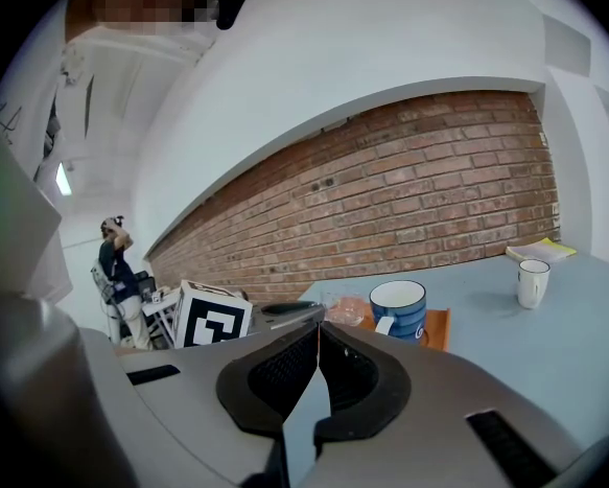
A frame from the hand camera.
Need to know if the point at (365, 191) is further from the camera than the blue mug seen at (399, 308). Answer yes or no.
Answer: Yes
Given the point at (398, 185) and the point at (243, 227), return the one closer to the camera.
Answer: point at (398, 185)
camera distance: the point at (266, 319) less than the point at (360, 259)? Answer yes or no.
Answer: Yes
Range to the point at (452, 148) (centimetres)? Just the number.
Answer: 38.5
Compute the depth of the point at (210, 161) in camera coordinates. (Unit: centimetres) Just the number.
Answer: 80.3
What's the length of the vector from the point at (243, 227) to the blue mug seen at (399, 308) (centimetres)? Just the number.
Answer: 95.4
